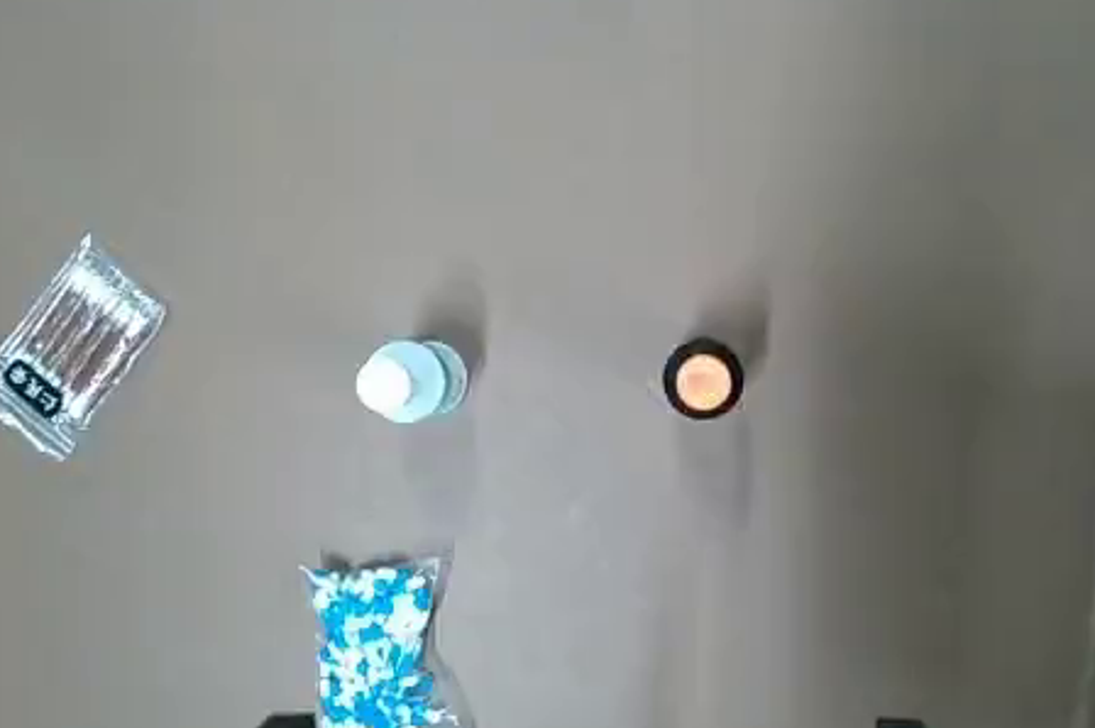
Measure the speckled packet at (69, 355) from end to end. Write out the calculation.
Physical size ≈ 12.6 cm
Opposite edges: (13, 426), (130, 279)
Size in the image = √((130 − 13)² + (426 − 279)²) = 188 px
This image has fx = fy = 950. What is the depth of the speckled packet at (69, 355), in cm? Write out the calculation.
Distance from the camera = focal length × physical size / size in the image = 950 × 12.6 / 188 = 63.7 cm
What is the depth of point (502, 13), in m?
0.580
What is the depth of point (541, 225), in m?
0.589
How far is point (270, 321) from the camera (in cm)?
60.2
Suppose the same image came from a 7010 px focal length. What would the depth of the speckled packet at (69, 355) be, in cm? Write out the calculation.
Distance from the camera = focal length × physical size / size in the image = 7010 × 12.6 / 188 = 469.8 cm
